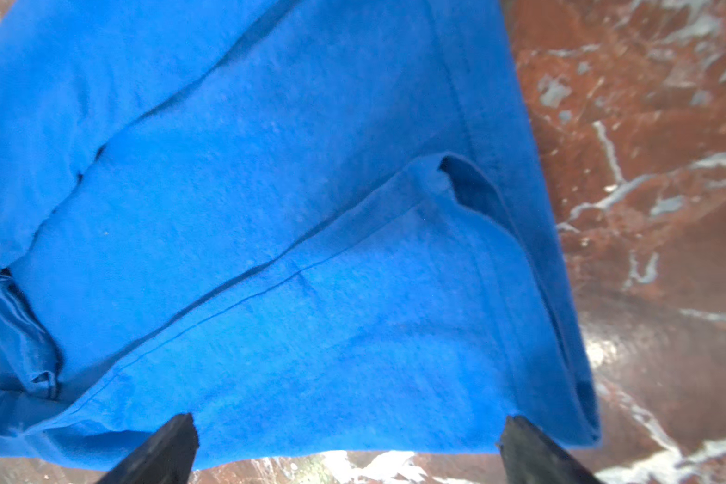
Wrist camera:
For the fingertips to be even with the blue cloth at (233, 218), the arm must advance 85 mm.
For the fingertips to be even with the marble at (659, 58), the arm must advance 42 mm.
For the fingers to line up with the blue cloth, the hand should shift 53 mm to the left.
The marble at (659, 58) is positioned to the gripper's right.
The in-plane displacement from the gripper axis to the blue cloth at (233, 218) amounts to 53 mm to the left and 31 mm up.
